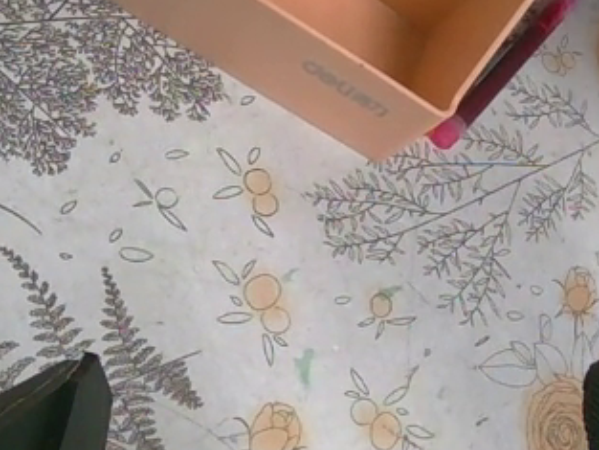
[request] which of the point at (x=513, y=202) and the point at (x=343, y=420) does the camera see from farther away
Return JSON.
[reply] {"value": "point at (x=513, y=202)"}
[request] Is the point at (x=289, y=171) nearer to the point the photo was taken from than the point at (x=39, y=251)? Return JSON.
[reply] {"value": false}
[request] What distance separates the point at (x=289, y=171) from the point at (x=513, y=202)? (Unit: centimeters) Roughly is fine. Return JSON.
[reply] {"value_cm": 9}
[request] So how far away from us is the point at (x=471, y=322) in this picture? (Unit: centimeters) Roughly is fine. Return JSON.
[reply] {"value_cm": 29}
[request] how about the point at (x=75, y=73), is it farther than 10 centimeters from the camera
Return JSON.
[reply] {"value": true}
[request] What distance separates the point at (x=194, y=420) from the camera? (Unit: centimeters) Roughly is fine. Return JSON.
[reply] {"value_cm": 24}
